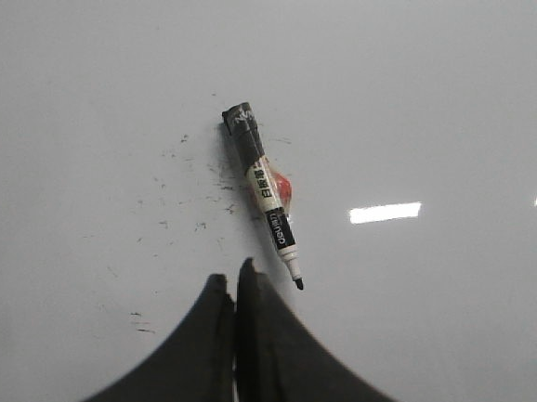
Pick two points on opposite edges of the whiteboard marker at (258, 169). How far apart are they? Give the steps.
Physical size: about 13.8 cm
Edges: (234, 106), (303, 287)
Size in the image = sqrt((303 - 234)^2 + (287 - 106)^2) = 194 px
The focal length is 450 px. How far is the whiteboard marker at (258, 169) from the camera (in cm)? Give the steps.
Distance = focal length * physical size / size in the image = 450 * 13.8 / 194 = 32.0 cm
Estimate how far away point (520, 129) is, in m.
0.349
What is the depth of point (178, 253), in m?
0.340
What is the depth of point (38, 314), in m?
0.335
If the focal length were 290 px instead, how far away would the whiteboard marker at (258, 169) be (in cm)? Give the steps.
Distance = focal length * physical size / size in the image = 290 * 13.8 / 194 = 20.6 cm
